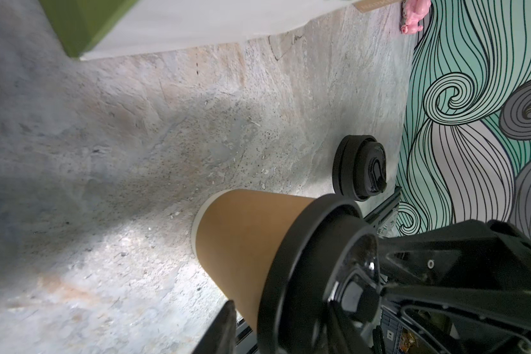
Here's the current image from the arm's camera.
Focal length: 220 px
(1) Tell me how much farther the gripper must advance to line up with the tan coffee cup. Give it in millimeters.
Solution: 35
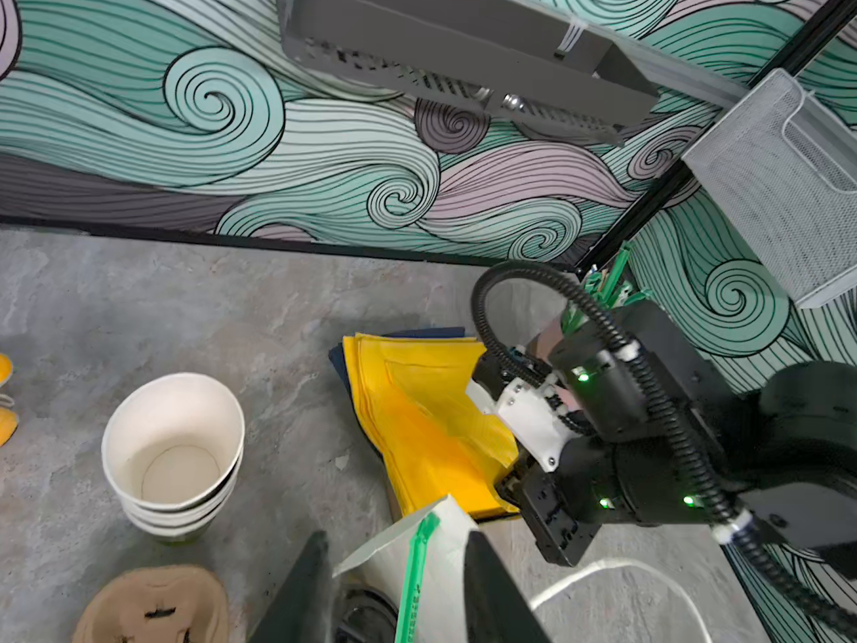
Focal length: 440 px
(2) Tell me how much farther the gripper must advance to line up with the green straw located at [407, 621]. Give it in millimeters.
Solution: 108
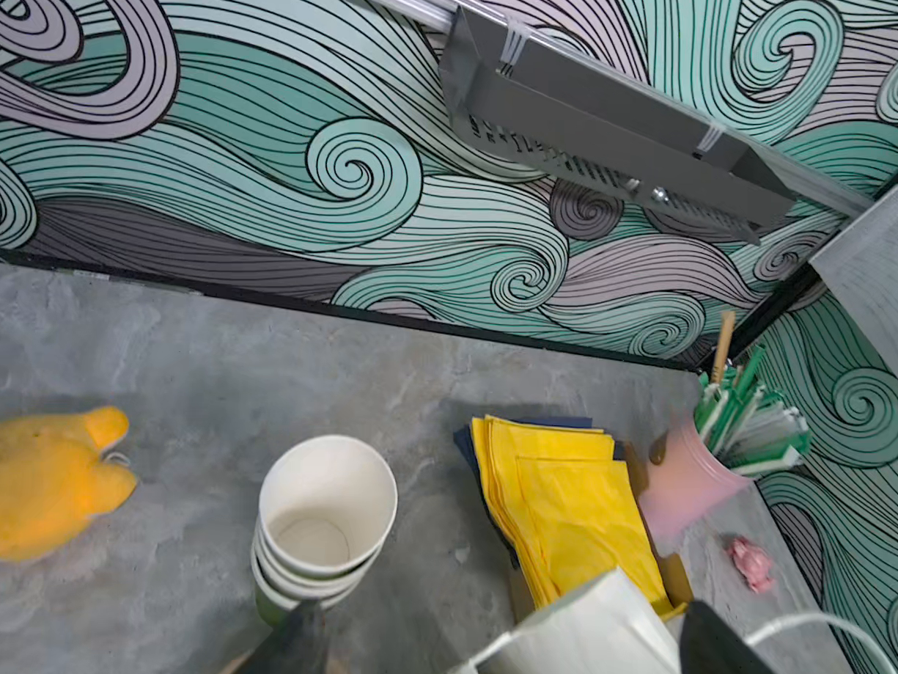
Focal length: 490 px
(3) Tell me how much farther the gripper must advance to line up with the plush toy. Give it in millimeters.
Solution: 211
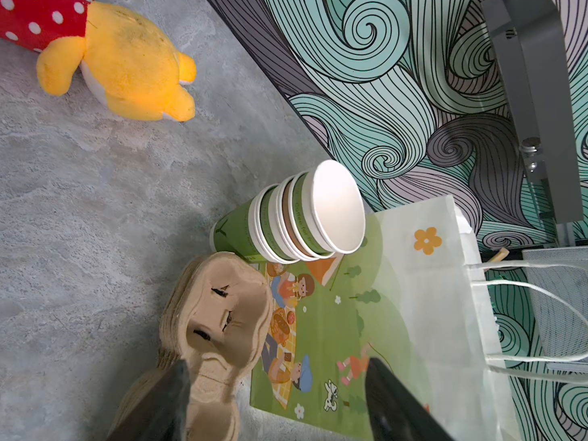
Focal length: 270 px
(4) Tell me how much farther the gripper must advance to line up with the brown cup carrier located at [215, 321]. Give it in millimeters.
Solution: 163
